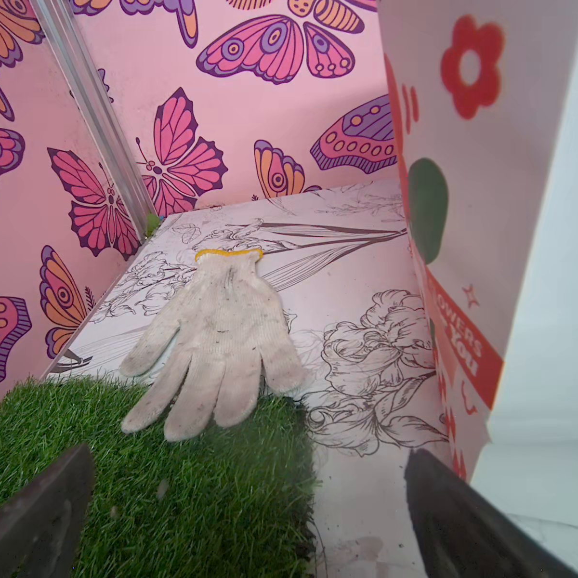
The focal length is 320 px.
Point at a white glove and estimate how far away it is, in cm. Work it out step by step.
Position in the image: (217, 340)
Opposite edges: (121, 375), (284, 312)
Size in the image = √((284 − 121)² + (375 − 312)²) = 175 px
Actual size ≈ 14.4 cm
Depth = focal length × actual size ÷ size in the image = 320 × 14.4 ÷ 175 = 26.3 cm
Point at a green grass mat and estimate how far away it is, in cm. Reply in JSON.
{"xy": [127, 476], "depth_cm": 19.5}
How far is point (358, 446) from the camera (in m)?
0.19
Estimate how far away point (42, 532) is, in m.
0.07
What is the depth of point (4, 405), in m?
0.27
